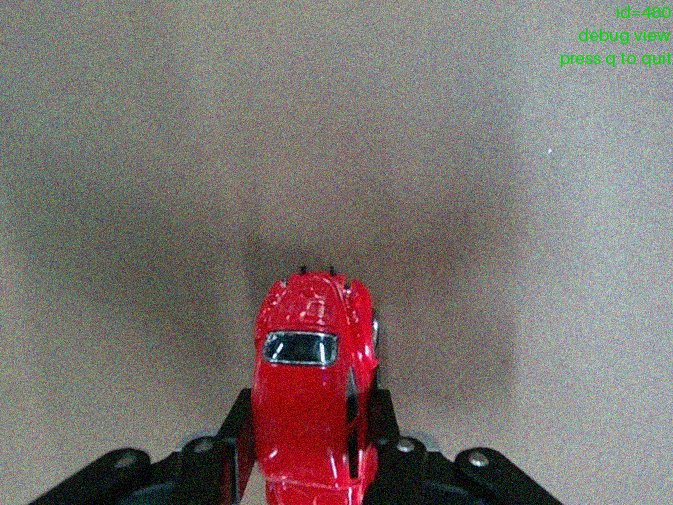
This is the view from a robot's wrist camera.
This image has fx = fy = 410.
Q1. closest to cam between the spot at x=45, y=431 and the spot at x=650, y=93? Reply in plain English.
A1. the spot at x=650, y=93

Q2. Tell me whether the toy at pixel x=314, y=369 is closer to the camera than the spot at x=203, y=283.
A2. yes

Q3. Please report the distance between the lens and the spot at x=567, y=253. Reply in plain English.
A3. 13.4 centimetres.

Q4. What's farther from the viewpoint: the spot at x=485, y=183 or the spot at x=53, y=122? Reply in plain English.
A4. The farther one is the spot at x=53, y=122.

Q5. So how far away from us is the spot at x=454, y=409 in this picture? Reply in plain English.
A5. I'd estimate 15.6 centimetres.

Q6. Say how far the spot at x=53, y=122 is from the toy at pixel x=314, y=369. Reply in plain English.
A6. Estimated: 15.9 centimetres.

